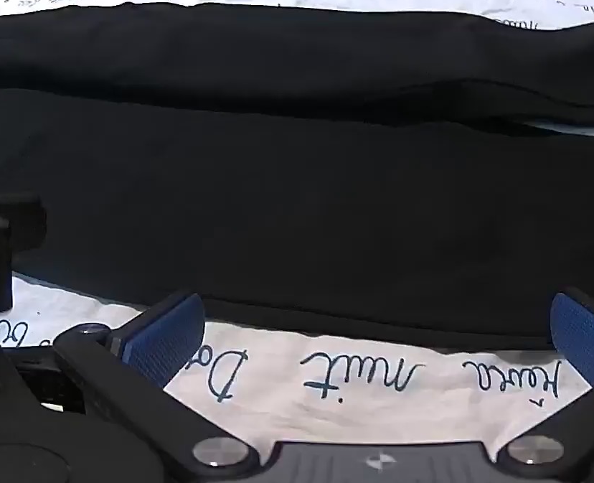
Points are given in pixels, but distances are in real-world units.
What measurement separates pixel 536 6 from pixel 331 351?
1.310ft

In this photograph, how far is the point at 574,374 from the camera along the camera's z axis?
0.611ft

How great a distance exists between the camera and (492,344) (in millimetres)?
196

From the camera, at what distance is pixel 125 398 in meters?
0.074

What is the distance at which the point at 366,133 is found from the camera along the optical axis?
30.2 centimetres

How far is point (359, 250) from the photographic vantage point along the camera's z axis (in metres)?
0.239

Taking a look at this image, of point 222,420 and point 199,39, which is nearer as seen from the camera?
point 222,420

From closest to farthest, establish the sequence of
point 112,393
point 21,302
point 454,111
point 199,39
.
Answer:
point 112,393 → point 21,302 → point 454,111 → point 199,39

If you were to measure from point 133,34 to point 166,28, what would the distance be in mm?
27

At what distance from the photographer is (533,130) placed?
295 millimetres

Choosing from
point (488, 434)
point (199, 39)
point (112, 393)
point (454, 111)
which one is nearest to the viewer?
point (112, 393)

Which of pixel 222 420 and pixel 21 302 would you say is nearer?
pixel 222 420

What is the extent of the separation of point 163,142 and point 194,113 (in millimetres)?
33

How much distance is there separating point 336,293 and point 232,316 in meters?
0.044

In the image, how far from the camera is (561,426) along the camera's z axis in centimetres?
6.1

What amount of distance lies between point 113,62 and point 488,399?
12.90 inches

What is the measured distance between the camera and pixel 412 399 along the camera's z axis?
0.189m

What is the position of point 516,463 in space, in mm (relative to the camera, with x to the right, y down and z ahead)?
(24, 27, 55)

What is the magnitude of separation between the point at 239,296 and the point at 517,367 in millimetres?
116

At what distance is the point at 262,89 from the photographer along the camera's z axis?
0.327 meters

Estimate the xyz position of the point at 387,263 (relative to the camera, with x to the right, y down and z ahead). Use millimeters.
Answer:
(39, 10, 231)

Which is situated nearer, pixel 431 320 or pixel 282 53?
pixel 431 320

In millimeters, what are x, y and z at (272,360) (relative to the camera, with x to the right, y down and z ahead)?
(-10, 46, 205)
